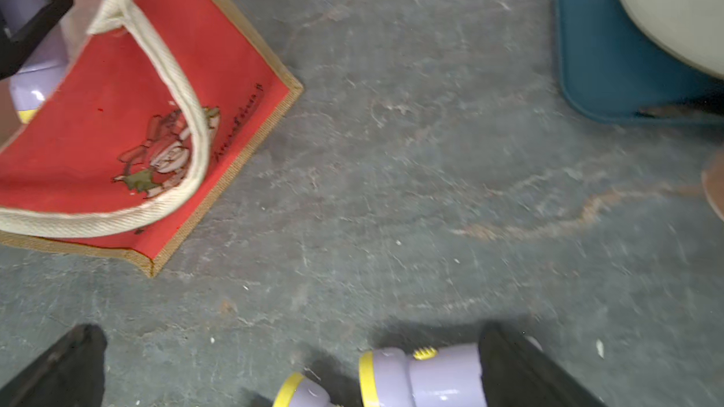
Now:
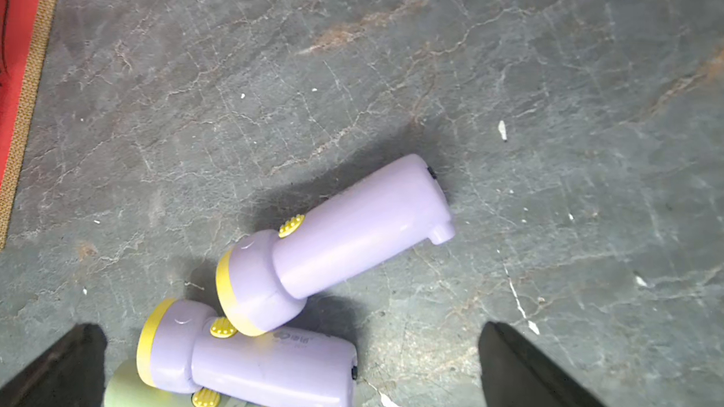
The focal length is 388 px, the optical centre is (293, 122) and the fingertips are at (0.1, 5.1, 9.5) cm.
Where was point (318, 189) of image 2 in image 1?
[441, 336]
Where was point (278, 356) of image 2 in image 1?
out of view
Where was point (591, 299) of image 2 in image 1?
out of view
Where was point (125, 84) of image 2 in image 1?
[308, 198]
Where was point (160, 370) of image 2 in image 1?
out of view
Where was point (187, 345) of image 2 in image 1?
out of view
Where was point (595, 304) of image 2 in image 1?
out of view
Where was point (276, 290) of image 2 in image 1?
[408, 400]
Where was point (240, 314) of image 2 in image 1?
out of view
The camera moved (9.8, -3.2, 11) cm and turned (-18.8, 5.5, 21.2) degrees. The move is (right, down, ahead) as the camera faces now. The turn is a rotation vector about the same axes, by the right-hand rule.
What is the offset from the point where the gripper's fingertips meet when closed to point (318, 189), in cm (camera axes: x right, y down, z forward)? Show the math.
Match in image 1: (441, 336)
Lens distortion: small
Corrected for the turn = (441, 336) rotated by (18.8, -5.5, -21.2) degrees = (426, 138)
Parallax in x = 426 - 318 = 108 px
Pixels from centre = 426 - 293 = 133 px
Depth = (focal length × move right - pixels from centre × move ahead) / parallax = (388 × 9.8 - 133 × 11) / 108 = (3802.4 - 1463) / 108 = 2339.4 / 108 = 21.7 cm
Right of the camera ≈ 1.4 cm
Down from the camera ≈ 3.5 cm
From the fingertips = (right, down, depth) - fingertips = (1.4, 3.5, 21.7) - (0.1, 5.1, 9.5) = (1.3, -1.6, 12.2) cm
Would the fingertips close on that exact spot? no
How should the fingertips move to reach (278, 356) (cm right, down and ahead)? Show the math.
Match in image 1: out of view, so can't triangulate
Estimated depth ≈ 20.3 cm
Right of the camera ≈ -0.8 cm
Down from the camera ≈ 11.4 cm
From the fingertips = (right, down, depth) - fingertips = (-0.8, 11.4, 20.3) - (0.1, 5.1, 9.5) = (-0.9, 6.3, 10.8) cm
Would the fingertips close on that exact spot? no
